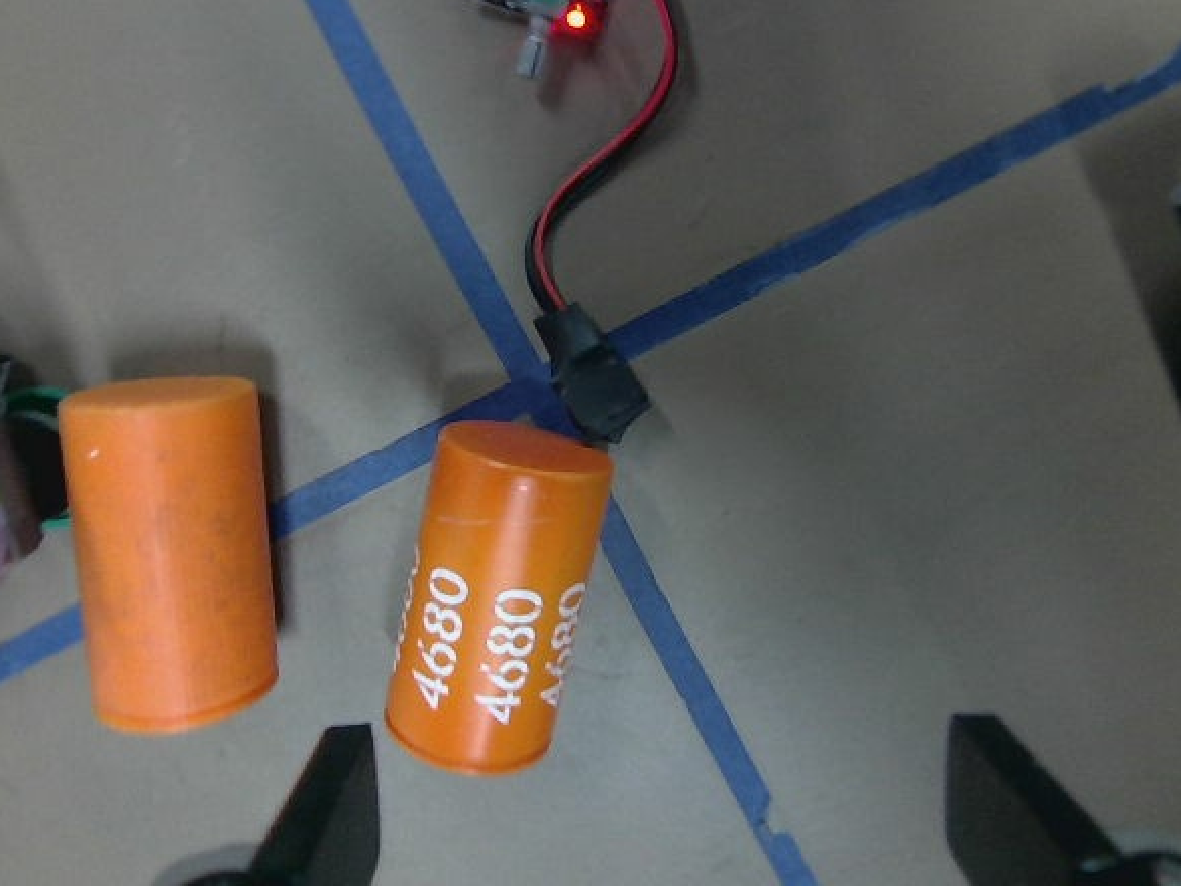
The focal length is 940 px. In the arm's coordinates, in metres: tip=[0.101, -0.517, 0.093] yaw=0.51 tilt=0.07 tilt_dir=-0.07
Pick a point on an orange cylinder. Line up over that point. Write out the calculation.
Orange cylinder: at (160, 451)
Going straight down, the gripper lands at: (603, 546)
Offset right in the picture ≈ -0.107 m
Offset up in the picture ≈ 0.039 m
Picture right, in the arm's axes = (cos(yaw), sin(yaw)) = (cos(0.51), sin(0.51)) = (0.873, 0.488)
Picture up, in the arm's axes = (-sin(yaw), cos(yaw)) = (-0.488, 0.873)
Move = offset right * picture right + offset up * picture up = -0.107 * (0.873, 0.488) + 0.039 * (-0.488, 0.873) = (-0.112, -0.018) m
New position = tip + move = (0.101, -0.517) + (-0.112, -0.018) = (-0.011, -0.535) m
Length of the move = sqrt((-0.112)^2 + (-0.018)^2) = 0.113 m
Lined up before the move (within 0.02 m)? 0.113 >= 0.02, so no
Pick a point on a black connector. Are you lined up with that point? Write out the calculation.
Black connector: at (600, 390)
Going straight down, the gripper lands at: (603, 546)
Offset right in the picture ≈ -0.001 m
Offset up in the picture ≈ 0.047 m
Picture right, in the arm's axes = (cos(yaw), sin(yaw)) = (cos(0.51), sin(0.51)) = (0.873, 0.488)
Picture up, in the arm's axes = (-sin(yaw), cos(yaw)) = (-0.488, 0.873)
Move = offset right * picture right + offset up * picture up = -0.001 * (0.873, 0.488) + 0.047 * (-0.488, 0.873) = (-0.024, 0.041) m
New position = tip + move = (0.101, -0.517) + (-0.024, 0.041) = (0.077, -0.476) m
Length of the move = sqrt((-0.024)^2 + 0.041^2) = 0.048 m
Lined up (within 0.02 m)? 0.048 >= 0.02, so no
